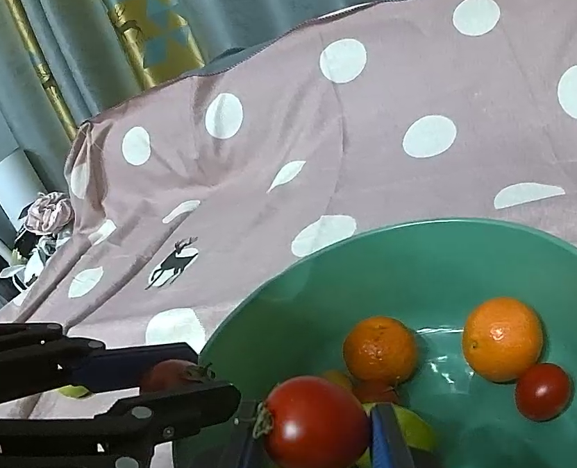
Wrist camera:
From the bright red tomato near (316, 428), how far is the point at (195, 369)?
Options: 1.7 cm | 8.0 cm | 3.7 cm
8.0 cm
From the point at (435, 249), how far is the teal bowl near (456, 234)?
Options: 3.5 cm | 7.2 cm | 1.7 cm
1.7 cm
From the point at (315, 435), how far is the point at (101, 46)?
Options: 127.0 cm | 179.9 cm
127.0 cm
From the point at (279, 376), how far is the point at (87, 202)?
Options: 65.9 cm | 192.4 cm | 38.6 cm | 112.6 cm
65.9 cm
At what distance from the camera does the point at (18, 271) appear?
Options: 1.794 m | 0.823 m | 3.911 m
0.823 m
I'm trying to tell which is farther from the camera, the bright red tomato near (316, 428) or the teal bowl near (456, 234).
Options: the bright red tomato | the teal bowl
the teal bowl
